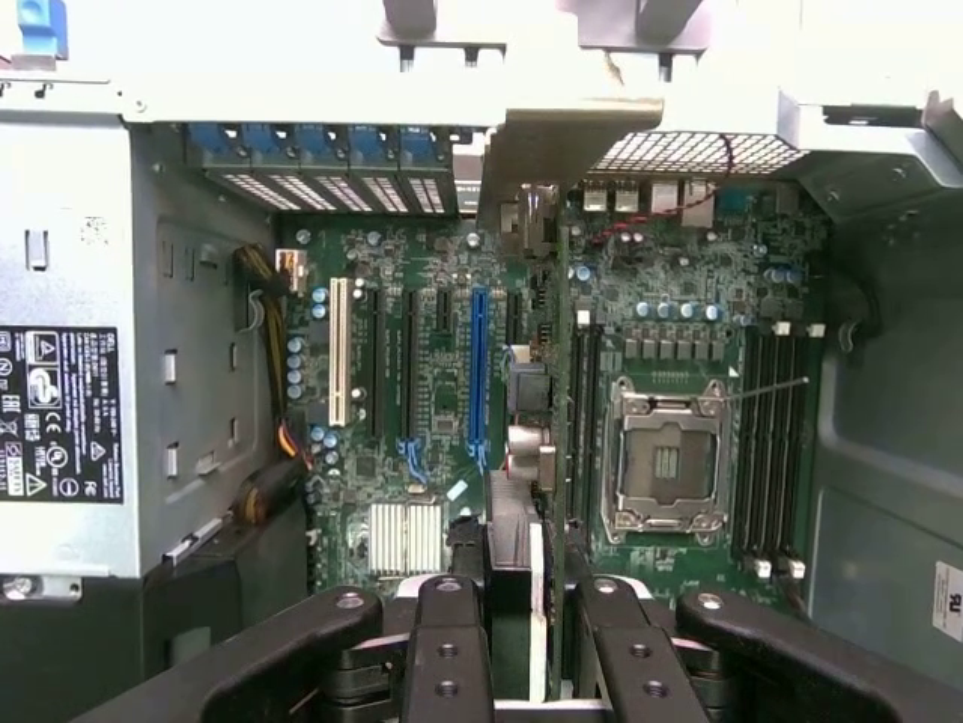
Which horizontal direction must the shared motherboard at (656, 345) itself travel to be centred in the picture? left
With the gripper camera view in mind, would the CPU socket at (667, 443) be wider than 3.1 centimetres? yes
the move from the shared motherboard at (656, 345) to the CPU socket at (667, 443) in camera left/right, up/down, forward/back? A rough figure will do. right by 1 centimetre, down by 6 centimetres, forward by 0 centimetres
